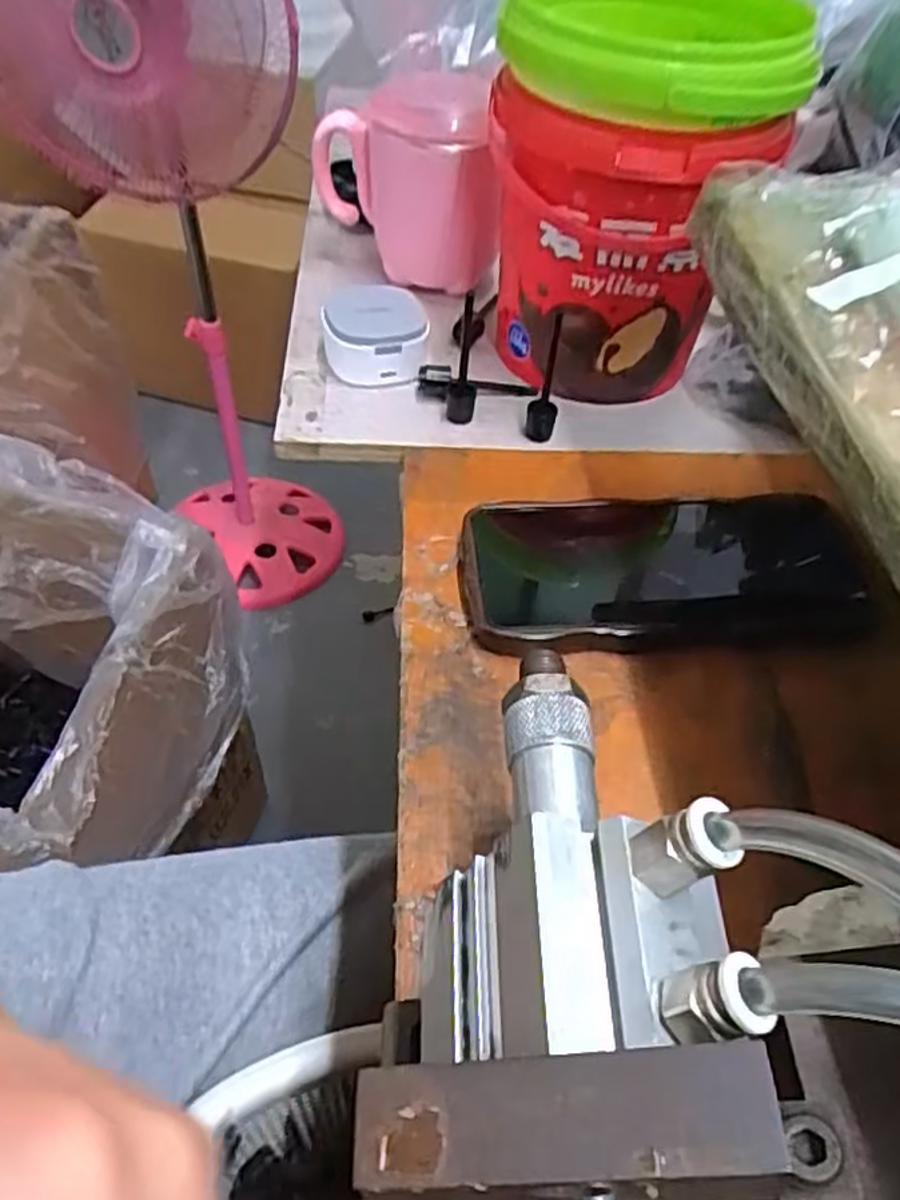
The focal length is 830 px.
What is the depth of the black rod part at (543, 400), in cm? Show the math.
Edges: (561, 310), (535, 443)
Actual span ≈ 6.5 cm
Apparent span = √((561 − 535)² + (443 − 310)²) = 136 px
Distance = focal length × actual span ÷ apparent span = 830 × 6.5 ÷ 136 = 39.7 cm
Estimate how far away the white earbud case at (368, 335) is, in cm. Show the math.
Edges: (321, 335), (429, 335)
Actual span ≈ 5.8 cm
Apparent span = 429 − 321 = 108 px
Distance = focal length × actual span ÷ apparent span = 830 × 5.8 ÷ 108 = 44.6 cm
